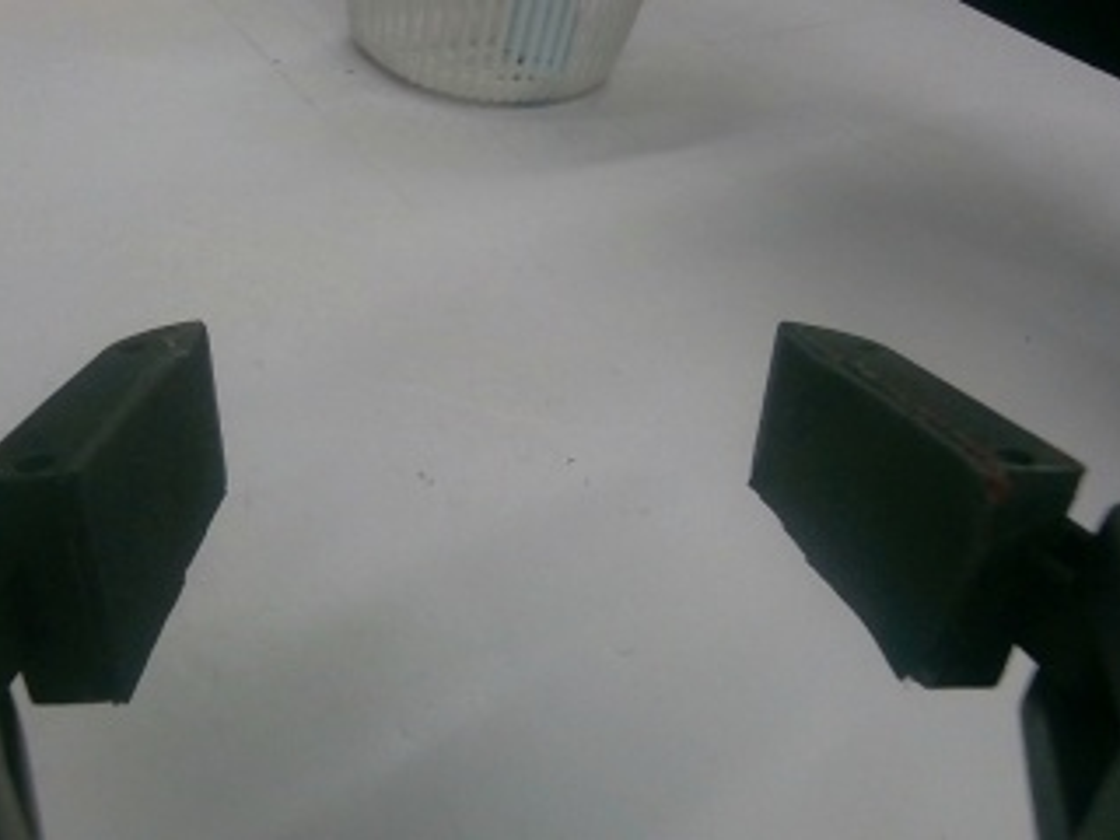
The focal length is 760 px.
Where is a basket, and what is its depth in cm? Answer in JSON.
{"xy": [491, 40], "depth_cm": 29.2}
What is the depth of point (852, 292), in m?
0.276
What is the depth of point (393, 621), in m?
0.161
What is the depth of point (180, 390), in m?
0.092
